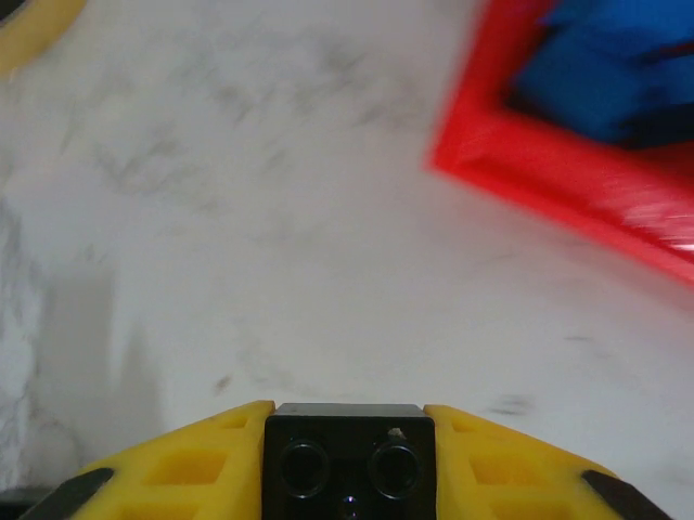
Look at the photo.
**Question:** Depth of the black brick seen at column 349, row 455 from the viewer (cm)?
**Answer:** Its depth is about 7.5 centimetres.

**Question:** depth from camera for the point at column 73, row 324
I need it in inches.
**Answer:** The camera is 7.6 inches from the point at column 73, row 324.

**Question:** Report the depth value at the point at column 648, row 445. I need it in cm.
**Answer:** That's 15.3 centimetres.

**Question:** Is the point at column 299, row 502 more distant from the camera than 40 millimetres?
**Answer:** yes

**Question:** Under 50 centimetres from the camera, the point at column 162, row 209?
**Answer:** yes

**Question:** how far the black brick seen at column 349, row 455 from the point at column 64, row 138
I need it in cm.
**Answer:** Roughly 23.1 centimetres in a straight line.

